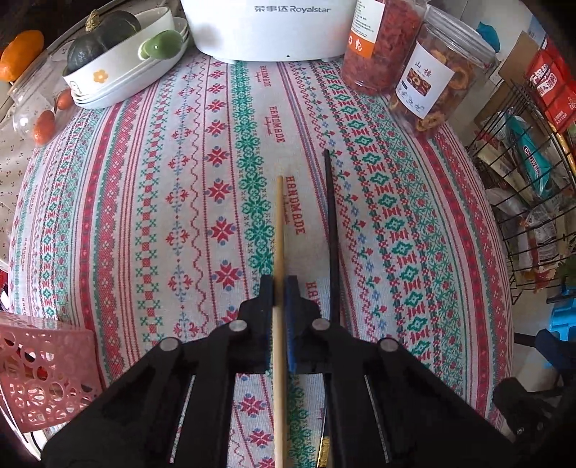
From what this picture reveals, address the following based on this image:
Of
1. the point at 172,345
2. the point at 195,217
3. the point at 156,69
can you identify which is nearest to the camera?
the point at 172,345

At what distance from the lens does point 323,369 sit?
6.7cm

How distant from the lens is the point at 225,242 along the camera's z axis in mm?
135

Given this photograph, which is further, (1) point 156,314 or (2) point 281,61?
(2) point 281,61

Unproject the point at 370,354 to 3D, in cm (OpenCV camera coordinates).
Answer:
(3.3, 4.6, 6.5)

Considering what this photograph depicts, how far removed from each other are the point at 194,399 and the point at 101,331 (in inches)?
5.15

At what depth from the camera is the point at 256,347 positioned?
70 mm

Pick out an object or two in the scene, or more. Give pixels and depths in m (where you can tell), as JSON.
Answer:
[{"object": "black chopstick", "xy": [331, 223], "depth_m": 0.136}, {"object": "pink perforated utensil holder", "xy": [43, 374]}, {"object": "pale wooden chopstick", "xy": [279, 223], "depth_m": 0.135}, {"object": "dark squash", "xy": [104, 39]}, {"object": "patterned tablecloth", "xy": [151, 201], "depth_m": 0.142}, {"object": "white Royalstar pot", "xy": [266, 28]}]

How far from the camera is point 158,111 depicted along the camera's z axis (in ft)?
0.56

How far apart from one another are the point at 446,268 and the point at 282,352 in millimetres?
129

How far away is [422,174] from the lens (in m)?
0.15

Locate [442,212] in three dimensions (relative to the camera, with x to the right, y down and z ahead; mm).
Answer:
(130, -11, 141)

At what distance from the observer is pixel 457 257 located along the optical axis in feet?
0.42

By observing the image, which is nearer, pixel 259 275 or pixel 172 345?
pixel 172 345

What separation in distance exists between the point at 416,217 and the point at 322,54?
0.18 metres

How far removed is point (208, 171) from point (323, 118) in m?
0.10

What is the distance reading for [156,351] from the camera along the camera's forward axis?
0.06 meters

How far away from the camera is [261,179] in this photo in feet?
0.48
